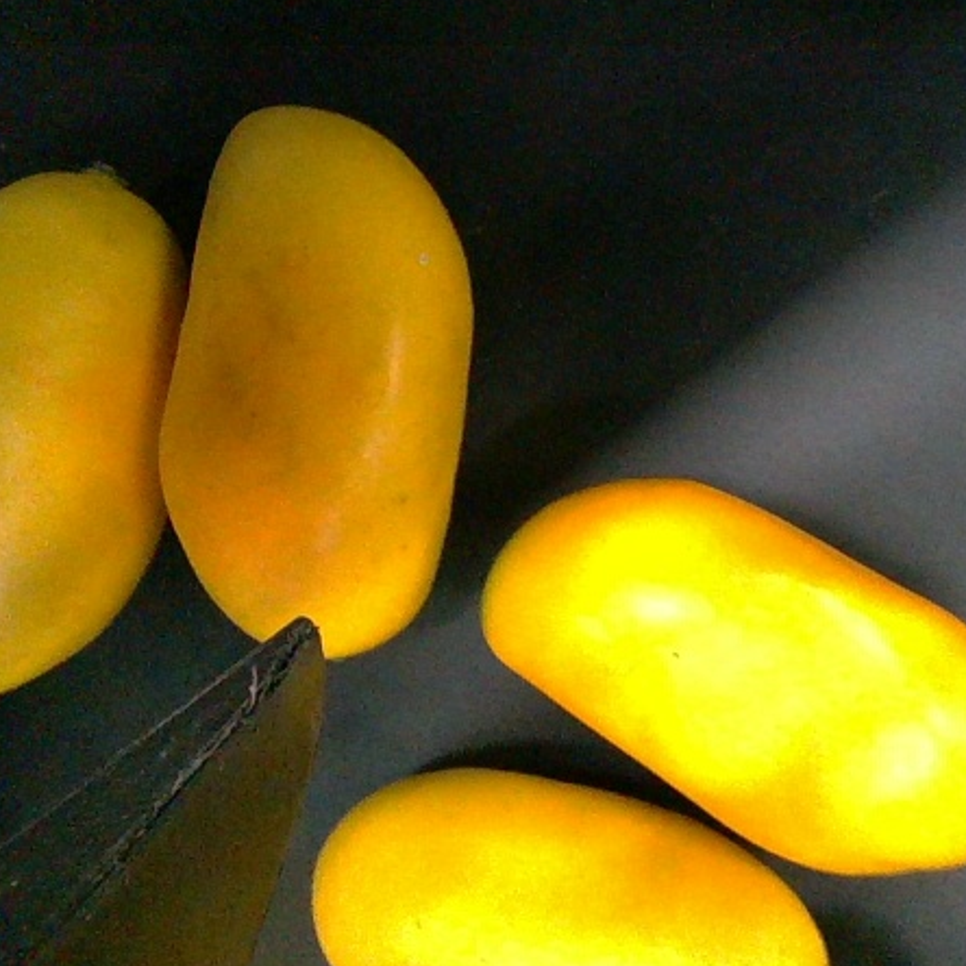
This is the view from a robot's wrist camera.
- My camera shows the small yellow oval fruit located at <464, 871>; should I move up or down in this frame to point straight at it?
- down
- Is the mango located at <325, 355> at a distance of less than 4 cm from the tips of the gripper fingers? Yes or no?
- no
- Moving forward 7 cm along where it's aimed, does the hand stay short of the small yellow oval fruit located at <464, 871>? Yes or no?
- no
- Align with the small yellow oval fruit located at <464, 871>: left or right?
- left
